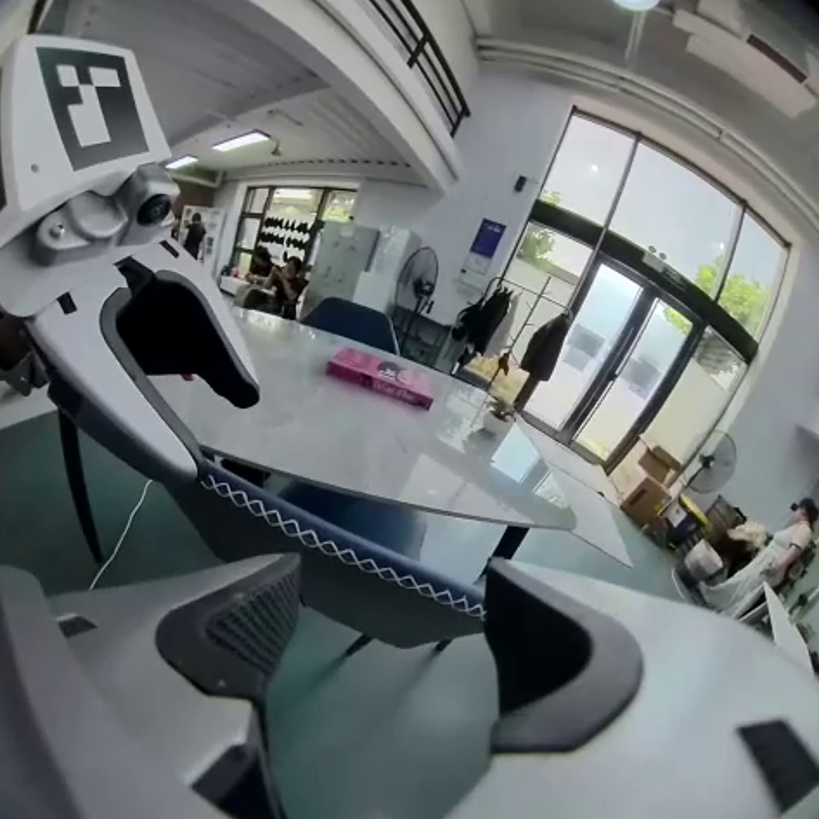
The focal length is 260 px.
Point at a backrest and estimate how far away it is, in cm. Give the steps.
Location: (341, 317)
Endpoints: (314, 308), (393, 335)
Size in pixels = sqrt((393 - 314)^2 + (335 - 308)^2) = 83 px
True size ≈ 33.9 cm
Distance = focal length * true size / size in pixels = 260 * 33.9 / 83 = 106.2 cm
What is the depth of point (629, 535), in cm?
196.8
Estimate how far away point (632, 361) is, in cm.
259.0
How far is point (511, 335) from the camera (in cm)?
302.3
